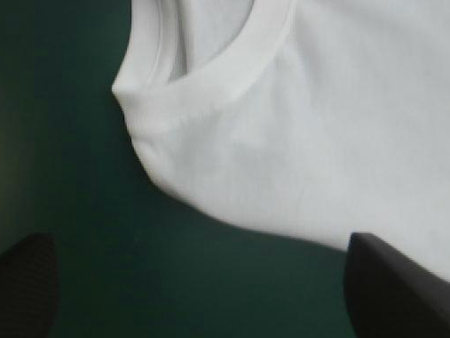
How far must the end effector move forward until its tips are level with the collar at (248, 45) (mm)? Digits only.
141
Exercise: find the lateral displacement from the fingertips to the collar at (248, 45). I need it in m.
right: 0.026
